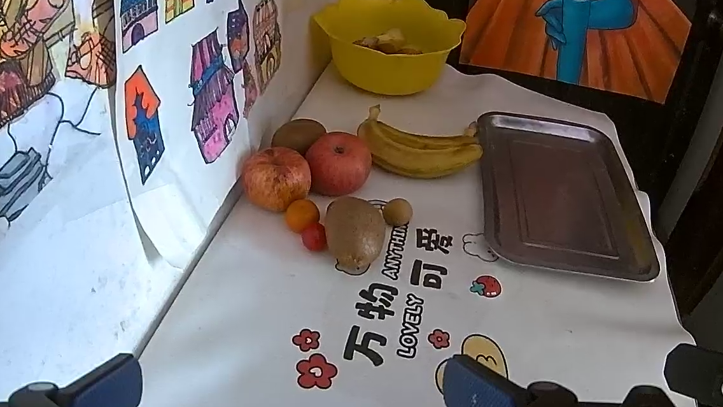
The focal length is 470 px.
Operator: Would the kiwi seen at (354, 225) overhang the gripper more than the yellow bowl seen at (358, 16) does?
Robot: no
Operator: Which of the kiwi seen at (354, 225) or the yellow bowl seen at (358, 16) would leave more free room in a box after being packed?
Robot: the kiwi
